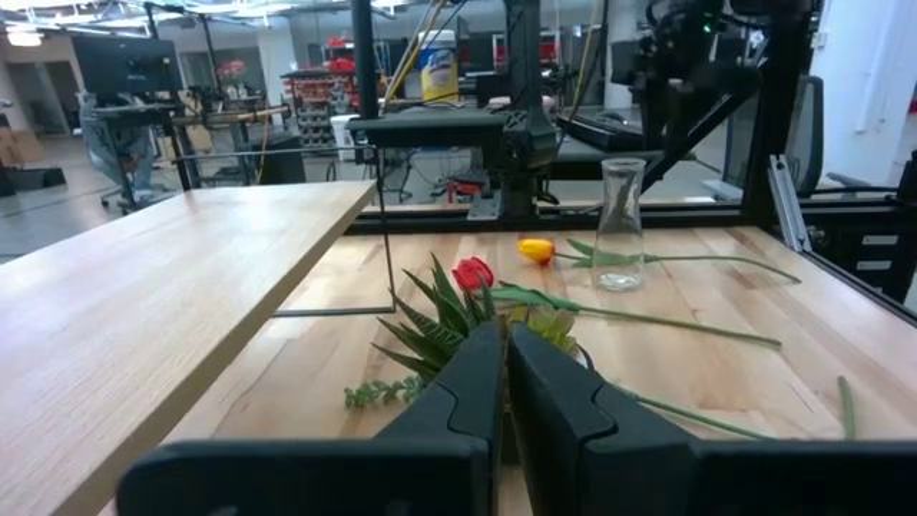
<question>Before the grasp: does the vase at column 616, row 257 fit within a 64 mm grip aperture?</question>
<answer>yep</answer>
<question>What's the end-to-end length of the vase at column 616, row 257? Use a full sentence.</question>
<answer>Measured along its longest side, the vase at column 616, row 257 is about 154 mm.</answer>
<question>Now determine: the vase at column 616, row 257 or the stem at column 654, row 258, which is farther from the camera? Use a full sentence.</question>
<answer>Measured from the camera, the farther of the vase at column 616, row 257 and the stem at column 654, row 258 is the stem.</answer>
